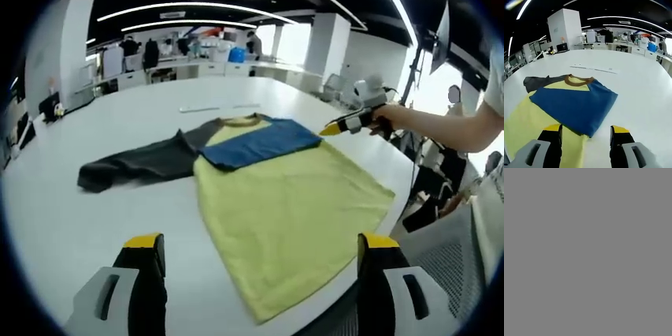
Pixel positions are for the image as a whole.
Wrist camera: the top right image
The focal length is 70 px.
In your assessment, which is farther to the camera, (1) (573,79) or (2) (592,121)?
(1) (573,79)

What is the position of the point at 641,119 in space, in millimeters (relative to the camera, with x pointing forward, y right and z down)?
(138, 141, 87)

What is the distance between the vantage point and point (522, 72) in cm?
71.0

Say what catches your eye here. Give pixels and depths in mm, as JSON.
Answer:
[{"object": "blue sleeve", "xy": [575, 105], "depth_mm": 199}, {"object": "brown collar", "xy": [578, 81], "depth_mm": 297}]

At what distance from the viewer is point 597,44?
205.6cm

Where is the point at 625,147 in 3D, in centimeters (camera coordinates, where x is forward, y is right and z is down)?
(4.4, 3.8, 5.9)

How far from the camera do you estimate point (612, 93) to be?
0.221m

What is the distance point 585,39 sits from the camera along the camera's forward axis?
7.367 feet

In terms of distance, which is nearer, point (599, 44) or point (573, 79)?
point (573, 79)

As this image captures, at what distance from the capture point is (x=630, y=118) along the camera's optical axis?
148 mm

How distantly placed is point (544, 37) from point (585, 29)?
3485 millimetres

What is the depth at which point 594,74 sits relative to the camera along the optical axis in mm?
344

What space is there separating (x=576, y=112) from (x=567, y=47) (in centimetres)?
289.9

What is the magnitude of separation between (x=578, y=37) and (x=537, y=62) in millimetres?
1946

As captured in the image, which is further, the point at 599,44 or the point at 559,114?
the point at 599,44

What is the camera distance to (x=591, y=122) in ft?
0.498

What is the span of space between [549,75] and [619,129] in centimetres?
43.2

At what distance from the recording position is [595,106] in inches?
7.39
